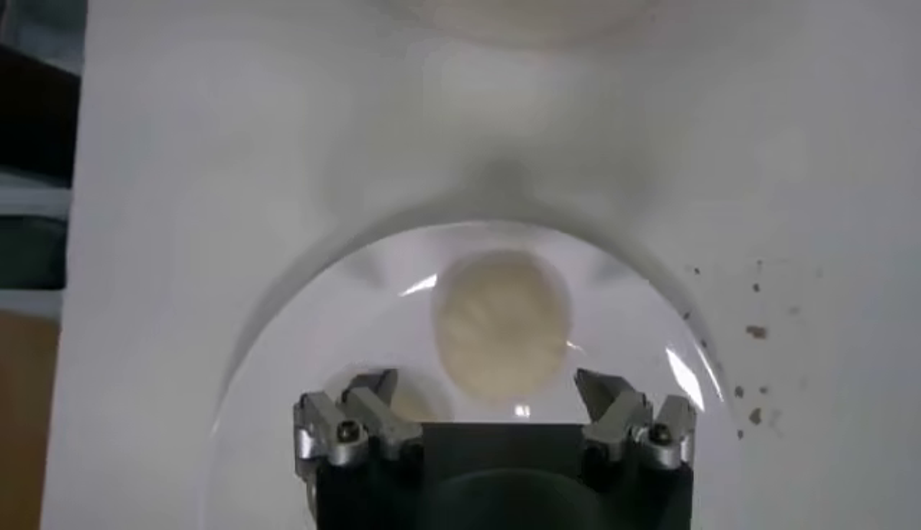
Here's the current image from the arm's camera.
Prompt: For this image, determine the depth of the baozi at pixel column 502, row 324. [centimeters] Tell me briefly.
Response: The baozi at pixel column 502, row 324 sits 29.7 centimeters from the camera.

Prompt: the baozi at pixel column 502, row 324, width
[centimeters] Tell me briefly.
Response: The baozi at pixel column 502, row 324 has a width of 8.5 centimeters.

